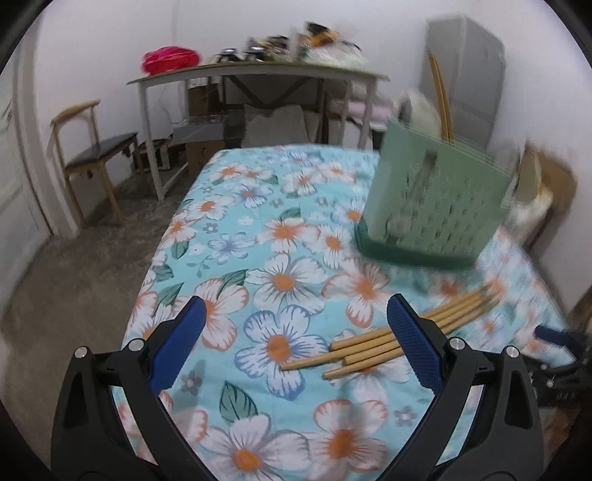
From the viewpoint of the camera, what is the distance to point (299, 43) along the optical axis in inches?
39.49

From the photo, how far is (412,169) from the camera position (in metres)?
0.171

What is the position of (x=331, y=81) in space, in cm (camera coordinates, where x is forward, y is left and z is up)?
(152.6, -27.8, 124.9)

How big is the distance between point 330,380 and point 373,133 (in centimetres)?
194.6

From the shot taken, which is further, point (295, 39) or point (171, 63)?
point (295, 39)

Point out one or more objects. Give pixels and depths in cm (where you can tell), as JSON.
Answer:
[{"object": "wooden table", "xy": [259, 68], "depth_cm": 74.9}, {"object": "floral tablecloth", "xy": [259, 259], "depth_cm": 20.8}, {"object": "chair", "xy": [93, 155]}, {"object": "green utensil basket", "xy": [437, 200], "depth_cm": 18.3}, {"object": "grey fridge", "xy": [470, 70]}]

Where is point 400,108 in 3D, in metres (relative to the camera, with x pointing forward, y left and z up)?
(0.173, -0.096, 0.119)

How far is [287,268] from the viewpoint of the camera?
0.199m

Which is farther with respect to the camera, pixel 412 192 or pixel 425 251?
pixel 425 251

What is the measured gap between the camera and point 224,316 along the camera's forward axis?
16.0 cm

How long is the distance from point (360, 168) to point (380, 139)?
1.671 meters

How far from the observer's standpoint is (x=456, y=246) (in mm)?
217

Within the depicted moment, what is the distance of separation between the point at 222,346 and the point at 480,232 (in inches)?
11.28

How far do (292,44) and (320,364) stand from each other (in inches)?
60.50

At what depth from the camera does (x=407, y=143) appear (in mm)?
160

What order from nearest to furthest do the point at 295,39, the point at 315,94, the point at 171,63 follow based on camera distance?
the point at 171,63 → the point at 295,39 → the point at 315,94

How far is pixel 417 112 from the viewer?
17.7 centimetres

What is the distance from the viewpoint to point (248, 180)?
0.344 metres
